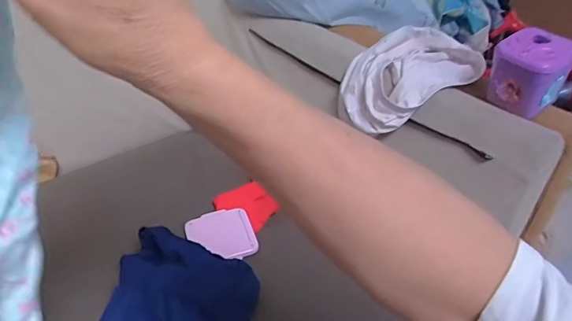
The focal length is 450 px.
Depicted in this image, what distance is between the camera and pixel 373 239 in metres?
0.23

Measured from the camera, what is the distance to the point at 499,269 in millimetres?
225

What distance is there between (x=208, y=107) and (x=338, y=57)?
0.63m

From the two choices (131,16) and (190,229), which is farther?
(190,229)

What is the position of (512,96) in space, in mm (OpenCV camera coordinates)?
(325, -92, 648)

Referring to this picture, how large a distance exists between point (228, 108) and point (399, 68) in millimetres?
543

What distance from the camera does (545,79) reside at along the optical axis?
601 mm

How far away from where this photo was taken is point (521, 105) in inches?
25.37

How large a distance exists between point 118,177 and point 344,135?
31.76 inches

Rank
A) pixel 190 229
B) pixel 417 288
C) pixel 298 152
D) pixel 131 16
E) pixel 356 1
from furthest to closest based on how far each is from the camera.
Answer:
pixel 356 1
pixel 190 229
pixel 417 288
pixel 298 152
pixel 131 16

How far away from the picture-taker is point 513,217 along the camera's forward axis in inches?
25.44

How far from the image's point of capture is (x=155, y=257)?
64.0 centimetres

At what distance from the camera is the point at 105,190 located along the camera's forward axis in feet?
3.10

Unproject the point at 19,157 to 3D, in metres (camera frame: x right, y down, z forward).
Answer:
(-0.165, -0.002, 0.278)

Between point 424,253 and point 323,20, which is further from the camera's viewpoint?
point 323,20

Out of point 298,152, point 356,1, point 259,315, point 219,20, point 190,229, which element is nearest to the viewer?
point 298,152

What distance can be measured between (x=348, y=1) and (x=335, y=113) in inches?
8.77

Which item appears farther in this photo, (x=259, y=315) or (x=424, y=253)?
(x=259, y=315)

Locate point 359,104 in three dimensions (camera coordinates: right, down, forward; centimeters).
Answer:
(11.7, -9.0, 71.9)

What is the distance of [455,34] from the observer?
1.23m

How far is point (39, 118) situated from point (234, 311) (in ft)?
1.98

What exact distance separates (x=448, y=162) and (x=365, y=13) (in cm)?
36.1

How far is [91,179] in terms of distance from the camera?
3.099 ft
